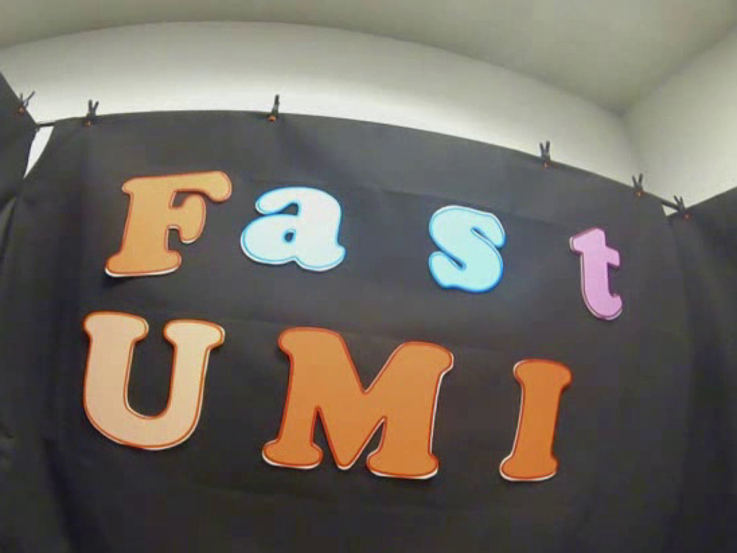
Relative to the surface at <386, 525>, how far back does the surface at <100, 152> sit?
a. 9.4 centimeters
b. 18.8 centimeters
b

Give the 3D distance separating the surface at <100, 152> and the surface at <0, 517>.
a. 103.4 centimeters
b. 36.0 centimeters
c. 61.0 centimeters
d. 21.2 centimeters
a

What depth does the camera see the surface at <137, 462> at?
a. 45.8 centimeters
b. 69.4 centimeters
c. 158.9 centimeters
d. 105.0 centimeters
b

distance camera the surface at <312, 34>
a. 317.0 centimeters
b. 163.9 centimeters
c. 613.1 centimeters
d. 1185.7 centimeters
b

At what distance from the camera does the surface at <303, 299> appear?
a. 61.5 centimeters
b. 121.2 centimeters
c. 86.3 centimeters
c

I want to know how far the surface at <0, 517> is from the camera.
a. 23.3 centimeters
b. 50.9 centimeters
c. 10.7 centimeters
b

How far apart are the surface at <312, 34> and the surface at <303, 299> in real space, point to point?
a. 152.0 centimeters
b. 75.8 centimeters
c. 304.6 centimeters
a

I'd like to know the distance between the surface at <570, 526> and the surface at <137, 462>.
a. 12.3 centimeters
b. 101.2 centimeters
c. 24.9 centimeters
d. 50.2 centimeters
b

